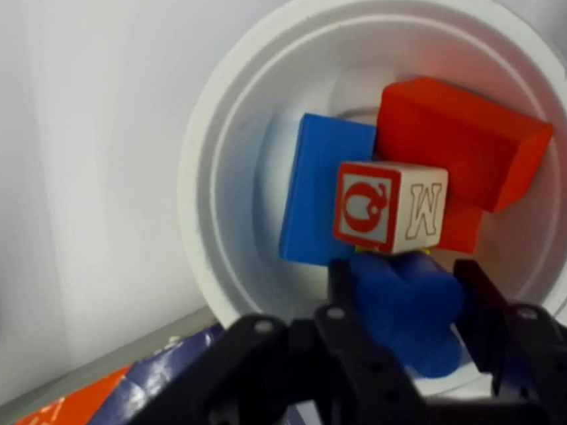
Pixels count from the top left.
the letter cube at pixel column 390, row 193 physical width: 0.043 m
